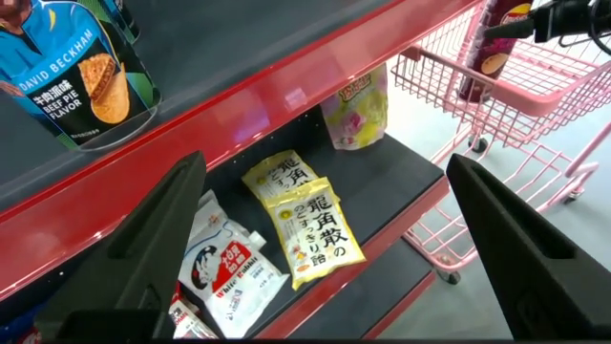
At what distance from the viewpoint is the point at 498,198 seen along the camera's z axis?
101mm

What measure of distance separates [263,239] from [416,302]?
0.619 m

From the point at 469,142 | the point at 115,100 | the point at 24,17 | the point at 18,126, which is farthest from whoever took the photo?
the point at 469,142

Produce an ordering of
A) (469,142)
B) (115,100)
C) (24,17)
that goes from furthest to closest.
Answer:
(469,142) → (115,100) → (24,17)

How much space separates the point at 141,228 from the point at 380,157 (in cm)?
65.2

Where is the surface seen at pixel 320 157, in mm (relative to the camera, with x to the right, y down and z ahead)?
(35, -48, 722)

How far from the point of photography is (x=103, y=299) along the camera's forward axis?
0.220ft

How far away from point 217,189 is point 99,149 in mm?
507

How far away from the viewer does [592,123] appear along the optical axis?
1.350m

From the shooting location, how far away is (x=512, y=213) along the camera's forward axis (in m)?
0.096

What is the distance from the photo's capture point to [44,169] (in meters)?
0.179

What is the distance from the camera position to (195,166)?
0.117 meters

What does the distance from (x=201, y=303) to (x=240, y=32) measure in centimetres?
44.4

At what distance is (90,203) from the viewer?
0.188 m

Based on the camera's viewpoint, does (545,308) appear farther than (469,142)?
No

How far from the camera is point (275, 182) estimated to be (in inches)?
26.29

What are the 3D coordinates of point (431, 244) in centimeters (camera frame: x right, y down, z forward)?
(40.5, 21.0, 100.8)

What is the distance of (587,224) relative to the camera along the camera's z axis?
1.067 metres

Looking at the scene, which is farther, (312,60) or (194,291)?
(194,291)

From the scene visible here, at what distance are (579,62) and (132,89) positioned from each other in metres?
0.915

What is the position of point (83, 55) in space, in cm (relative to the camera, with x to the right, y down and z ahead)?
(-11.0, -6.1, 15.6)

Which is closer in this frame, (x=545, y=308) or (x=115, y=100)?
(x=545, y=308)

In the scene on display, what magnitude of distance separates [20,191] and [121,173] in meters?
0.049
